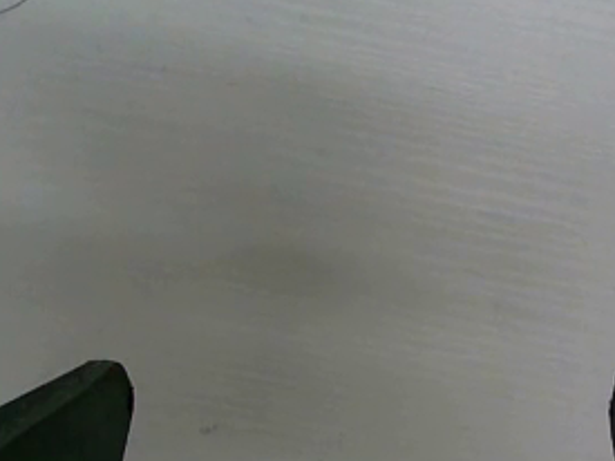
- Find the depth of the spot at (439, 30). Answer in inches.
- 9.2 in
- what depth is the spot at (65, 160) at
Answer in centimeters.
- 25.0 cm
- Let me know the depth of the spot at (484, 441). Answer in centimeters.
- 28.2 cm
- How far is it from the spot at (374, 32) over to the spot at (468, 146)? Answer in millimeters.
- 41 mm
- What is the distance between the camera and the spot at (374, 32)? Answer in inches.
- 9.3 in
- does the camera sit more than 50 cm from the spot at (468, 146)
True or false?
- false
